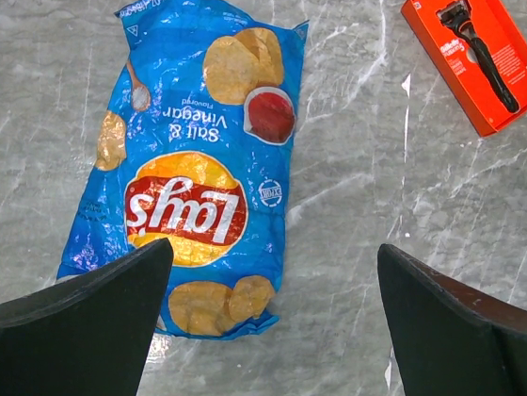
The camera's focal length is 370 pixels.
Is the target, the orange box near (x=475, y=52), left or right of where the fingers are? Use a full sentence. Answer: Relative to the end effector, the orange box near (x=475, y=52) falls on the right.
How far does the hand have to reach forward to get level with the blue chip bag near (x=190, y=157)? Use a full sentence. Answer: The forward offset of the blue chip bag near (x=190, y=157) from the gripper's fingertips along the gripper's pointing direction is 0.143 metres.
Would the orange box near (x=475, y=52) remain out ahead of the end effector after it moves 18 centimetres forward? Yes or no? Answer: Yes.
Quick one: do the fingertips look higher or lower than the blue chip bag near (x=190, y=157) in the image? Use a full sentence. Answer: The fingertips are lower in the image.
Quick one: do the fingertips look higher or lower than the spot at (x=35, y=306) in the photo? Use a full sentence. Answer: In the photo, the fingertips appear higher than the spot at (x=35, y=306).
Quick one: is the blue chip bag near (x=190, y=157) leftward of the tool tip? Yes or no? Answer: Yes.
